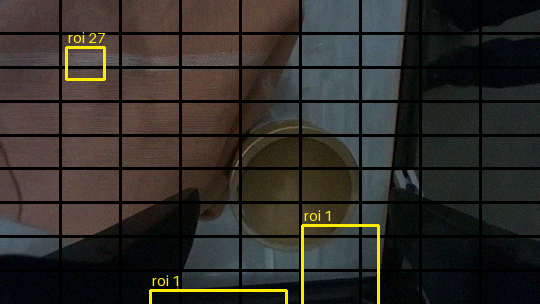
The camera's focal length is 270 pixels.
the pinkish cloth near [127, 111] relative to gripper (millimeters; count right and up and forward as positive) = -79, +30, +33
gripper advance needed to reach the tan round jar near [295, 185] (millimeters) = 26
